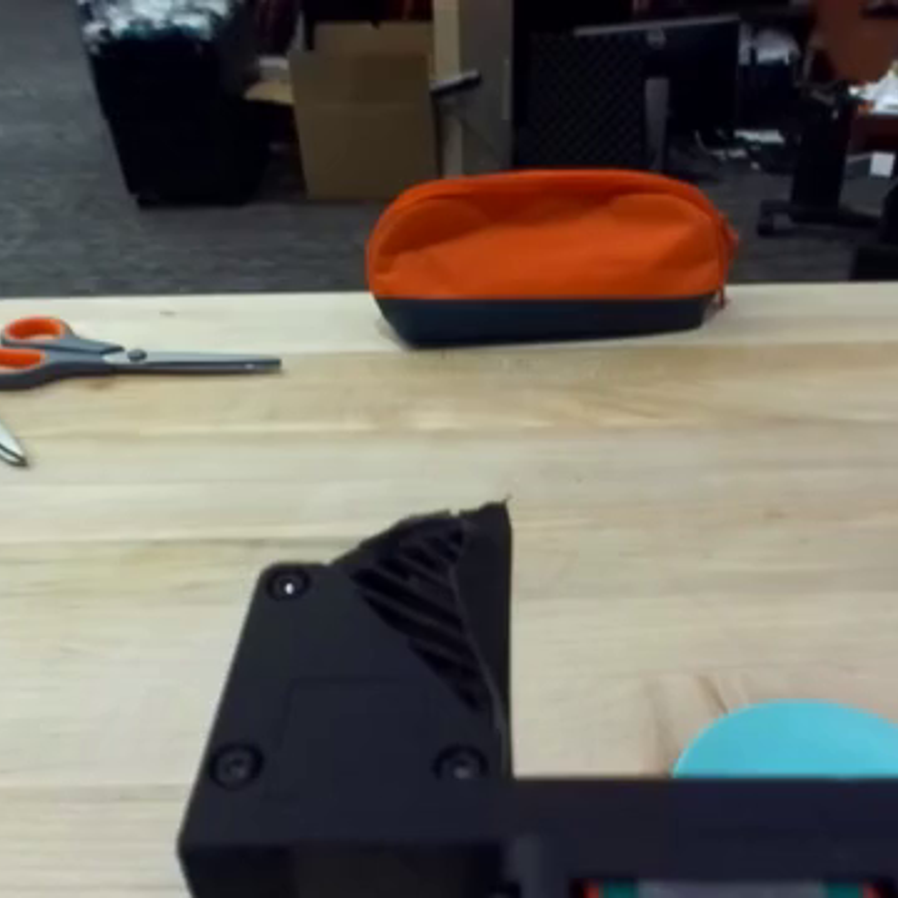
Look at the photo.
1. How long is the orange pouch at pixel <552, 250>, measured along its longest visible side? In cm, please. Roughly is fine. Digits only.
24
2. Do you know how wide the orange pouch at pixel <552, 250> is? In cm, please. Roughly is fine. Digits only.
11
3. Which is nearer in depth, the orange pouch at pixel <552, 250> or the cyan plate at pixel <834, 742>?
cyan plate
